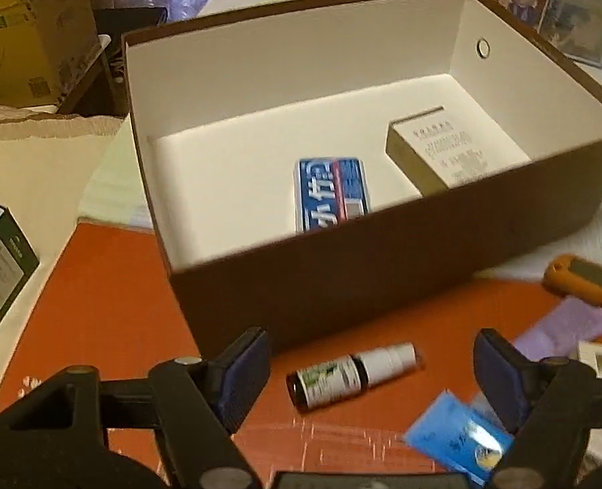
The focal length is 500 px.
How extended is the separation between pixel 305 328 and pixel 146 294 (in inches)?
5.06

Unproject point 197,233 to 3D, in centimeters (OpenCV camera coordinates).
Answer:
(-8.2, -0.8, 39.1)

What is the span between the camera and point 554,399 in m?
0.079

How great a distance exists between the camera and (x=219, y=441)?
7.4cm

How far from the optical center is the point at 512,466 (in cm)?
6.1

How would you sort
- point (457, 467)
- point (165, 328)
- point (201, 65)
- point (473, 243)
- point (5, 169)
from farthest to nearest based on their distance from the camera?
point (5, 169)
point (201, 65)
point (165, 328)
point (473, 243)
point (457, 467)

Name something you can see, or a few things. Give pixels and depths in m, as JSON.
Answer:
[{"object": "small white carton", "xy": [438, 150], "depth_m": 0.394}, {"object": "purple packet", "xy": [566, 322], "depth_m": 0.317}, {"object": "small dark dropper bottle", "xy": [352, 376], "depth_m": 0.298}, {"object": "blue-and-white pack", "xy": [331, 192], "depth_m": 0.372}, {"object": "brown open box", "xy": [419, 253], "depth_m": 0.297}, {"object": "blue sachet", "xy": [457, 434], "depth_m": 0.287}]

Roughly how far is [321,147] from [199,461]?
40.0 cm

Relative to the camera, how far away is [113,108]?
133.4cm

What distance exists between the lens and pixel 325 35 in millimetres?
432

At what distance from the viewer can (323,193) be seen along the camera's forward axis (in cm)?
37.2

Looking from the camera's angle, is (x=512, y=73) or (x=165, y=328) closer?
(x=165, y=328)

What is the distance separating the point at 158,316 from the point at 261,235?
0.334 ft

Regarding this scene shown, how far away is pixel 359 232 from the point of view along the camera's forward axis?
0.254 meters

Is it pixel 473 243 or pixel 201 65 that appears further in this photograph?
pixel 201 65

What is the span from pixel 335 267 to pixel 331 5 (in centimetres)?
26.3

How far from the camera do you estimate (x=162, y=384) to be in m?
0.094

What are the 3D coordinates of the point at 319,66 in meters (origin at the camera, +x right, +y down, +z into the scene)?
(0.014, -0.171, 0.459)
